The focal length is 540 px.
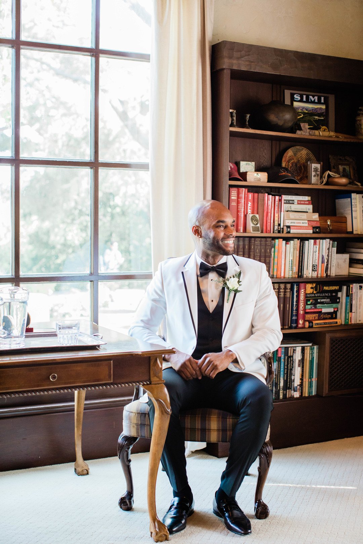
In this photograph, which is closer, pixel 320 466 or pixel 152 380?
pixel 152 380

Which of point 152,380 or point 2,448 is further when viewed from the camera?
point 2,448

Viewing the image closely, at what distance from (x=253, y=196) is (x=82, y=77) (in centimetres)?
123

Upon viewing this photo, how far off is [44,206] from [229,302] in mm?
1256

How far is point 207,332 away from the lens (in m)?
2.63

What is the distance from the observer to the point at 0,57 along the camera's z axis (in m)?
2.98

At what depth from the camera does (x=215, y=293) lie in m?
2.69

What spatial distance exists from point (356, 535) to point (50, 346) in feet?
4.89

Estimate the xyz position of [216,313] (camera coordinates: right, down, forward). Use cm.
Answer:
(17, 20, 265)

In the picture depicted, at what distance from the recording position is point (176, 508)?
2.30 meters

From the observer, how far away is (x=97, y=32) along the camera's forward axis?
10.4ft

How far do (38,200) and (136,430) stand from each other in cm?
147

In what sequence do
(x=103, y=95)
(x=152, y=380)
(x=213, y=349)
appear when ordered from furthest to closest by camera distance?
(x=103, y=95), (x=213, y=349), (x=152, y=380)

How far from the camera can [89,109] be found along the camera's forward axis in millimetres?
3188

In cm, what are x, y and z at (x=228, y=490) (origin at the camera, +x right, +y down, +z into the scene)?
(20, 92, 229)

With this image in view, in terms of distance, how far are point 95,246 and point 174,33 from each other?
4.37ft

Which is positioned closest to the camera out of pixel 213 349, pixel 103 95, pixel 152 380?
pixel 152 380

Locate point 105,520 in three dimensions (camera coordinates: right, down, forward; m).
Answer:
(-0.33, 1.09, 2.37)

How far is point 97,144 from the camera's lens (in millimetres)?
3203

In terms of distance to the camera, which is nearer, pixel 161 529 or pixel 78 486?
pixel 161 529

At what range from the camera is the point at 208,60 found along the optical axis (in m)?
3.24

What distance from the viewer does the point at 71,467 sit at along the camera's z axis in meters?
2.98

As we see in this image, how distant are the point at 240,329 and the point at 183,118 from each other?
1338 millimetres
